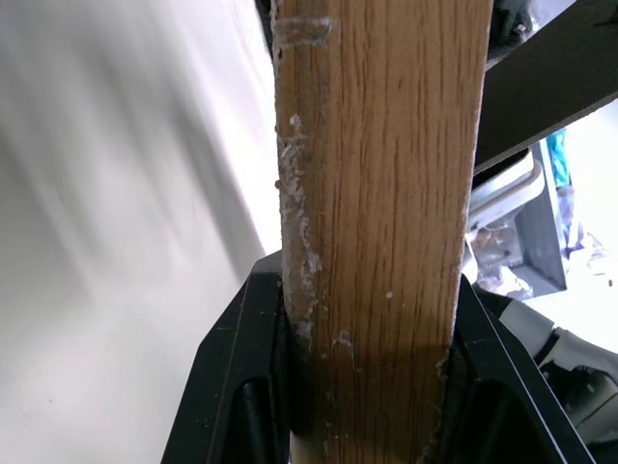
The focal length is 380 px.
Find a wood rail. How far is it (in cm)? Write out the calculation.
Position in the image: (377, 194)
Opposite edges: (282, 232), (463, 232)
Apparent size = 463 − 282 = 181 px
Real size ≈ 2.8 cm
Distance from the camera = focal length × real size ÷ apparent size = 380 × 2.8 ÷ 181 = 5.9 cm
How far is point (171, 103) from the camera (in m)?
0.26
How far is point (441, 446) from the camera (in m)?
0.07
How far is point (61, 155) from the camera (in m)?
0.15
